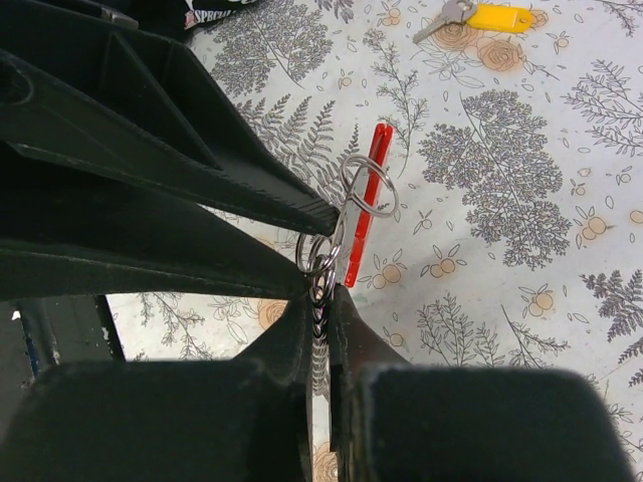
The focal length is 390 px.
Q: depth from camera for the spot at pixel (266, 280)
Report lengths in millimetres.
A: 117
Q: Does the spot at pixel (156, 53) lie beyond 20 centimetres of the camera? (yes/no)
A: no
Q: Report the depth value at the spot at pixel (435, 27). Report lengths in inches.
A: 11.9
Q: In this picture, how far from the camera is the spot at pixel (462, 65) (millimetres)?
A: 290
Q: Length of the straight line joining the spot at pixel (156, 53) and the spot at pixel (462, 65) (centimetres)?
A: 24.2
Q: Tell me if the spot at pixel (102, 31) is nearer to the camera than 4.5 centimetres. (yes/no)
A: no
